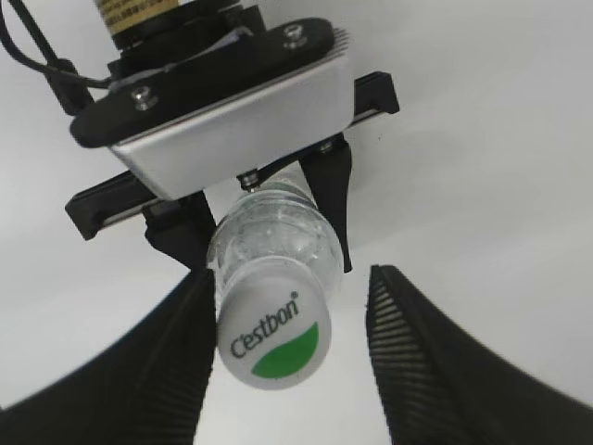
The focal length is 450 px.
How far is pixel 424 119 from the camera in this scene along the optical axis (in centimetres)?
29.1

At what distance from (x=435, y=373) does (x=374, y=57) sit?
0.808 feet

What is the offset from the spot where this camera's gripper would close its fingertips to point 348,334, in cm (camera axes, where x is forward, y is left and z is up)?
(18.5, -3.4, -6.1)

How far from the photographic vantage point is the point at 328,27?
123 millimetres

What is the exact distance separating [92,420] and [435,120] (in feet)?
0.886

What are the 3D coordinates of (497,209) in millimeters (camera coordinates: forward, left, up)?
(296, -128, -3)

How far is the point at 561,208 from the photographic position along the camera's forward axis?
29.5cm

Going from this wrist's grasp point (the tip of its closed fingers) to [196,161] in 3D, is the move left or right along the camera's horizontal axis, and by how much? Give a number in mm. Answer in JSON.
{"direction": "left", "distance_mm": 27}

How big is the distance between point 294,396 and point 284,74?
252 mm

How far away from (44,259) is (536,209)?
321 millimetres

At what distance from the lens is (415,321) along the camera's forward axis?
0.089 metres

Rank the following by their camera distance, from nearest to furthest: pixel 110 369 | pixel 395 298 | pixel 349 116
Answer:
pixel 110 369, pixel 395 298, pixel 349 116

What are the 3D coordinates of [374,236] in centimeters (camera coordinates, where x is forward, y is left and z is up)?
(29.9, -5.0, -2.1)

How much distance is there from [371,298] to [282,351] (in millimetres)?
26

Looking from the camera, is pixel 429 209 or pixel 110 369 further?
pixel 429 209

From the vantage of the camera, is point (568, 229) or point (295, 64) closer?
point (295, 64)

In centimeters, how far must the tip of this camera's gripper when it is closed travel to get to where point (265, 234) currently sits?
4.3

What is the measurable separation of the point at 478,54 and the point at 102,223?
0.239 metres

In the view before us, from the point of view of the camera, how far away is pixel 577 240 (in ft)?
0.975

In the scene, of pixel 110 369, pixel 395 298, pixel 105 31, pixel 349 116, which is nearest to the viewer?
pixel 110 369

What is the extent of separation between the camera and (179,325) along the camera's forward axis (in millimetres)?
88

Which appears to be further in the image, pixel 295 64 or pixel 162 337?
pixel 295 64

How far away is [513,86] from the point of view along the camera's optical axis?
28.8cm

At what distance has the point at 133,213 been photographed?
21.3 centimetres

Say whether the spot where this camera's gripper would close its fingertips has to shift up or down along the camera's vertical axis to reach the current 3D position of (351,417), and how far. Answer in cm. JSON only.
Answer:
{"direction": "down", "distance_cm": 11.8}

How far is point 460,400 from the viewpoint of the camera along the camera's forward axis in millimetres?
65

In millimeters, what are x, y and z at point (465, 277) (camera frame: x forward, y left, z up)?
(301, -110, -48)
